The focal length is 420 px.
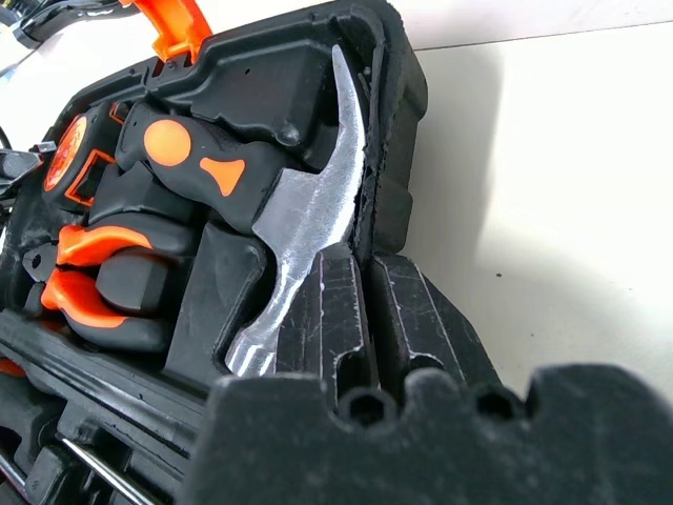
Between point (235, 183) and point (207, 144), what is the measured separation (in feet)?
0.081

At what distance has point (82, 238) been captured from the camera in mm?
177

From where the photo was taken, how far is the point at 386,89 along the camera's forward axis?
10.8cm

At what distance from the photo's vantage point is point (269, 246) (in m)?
0.123

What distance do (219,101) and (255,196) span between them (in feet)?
0.179

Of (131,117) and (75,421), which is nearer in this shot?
(75,421)

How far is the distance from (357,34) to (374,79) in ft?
0.079

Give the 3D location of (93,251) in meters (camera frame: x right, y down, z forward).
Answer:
(-0.102, 0.001, 0.178)

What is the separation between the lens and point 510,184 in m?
0.124

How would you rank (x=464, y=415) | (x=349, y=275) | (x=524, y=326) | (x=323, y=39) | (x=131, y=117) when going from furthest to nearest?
1. (x=131, y=117)
2. (x=323, y=39)
3. (x=524, y=326)
4. (x=349, y=275)
5. (x=464, y=415)

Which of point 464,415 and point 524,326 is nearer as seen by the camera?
point 464,415

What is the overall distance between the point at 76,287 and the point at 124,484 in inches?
3.27

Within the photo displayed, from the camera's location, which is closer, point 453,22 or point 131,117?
point 453,22

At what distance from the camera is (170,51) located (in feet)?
0.608

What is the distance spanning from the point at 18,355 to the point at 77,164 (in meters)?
0.093

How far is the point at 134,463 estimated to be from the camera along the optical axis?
135mm

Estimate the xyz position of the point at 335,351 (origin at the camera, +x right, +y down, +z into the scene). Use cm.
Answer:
(0.1, 1.5, 6.3)

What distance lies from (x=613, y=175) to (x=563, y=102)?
0.095ft

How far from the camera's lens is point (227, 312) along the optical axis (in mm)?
123

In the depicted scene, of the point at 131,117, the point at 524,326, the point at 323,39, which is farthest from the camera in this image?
the point at 131,117

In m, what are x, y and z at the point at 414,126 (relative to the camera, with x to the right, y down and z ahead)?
(0.024, -0.036, 0.120)

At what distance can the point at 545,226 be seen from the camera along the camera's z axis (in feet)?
0.378

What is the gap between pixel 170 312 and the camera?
0.513ft
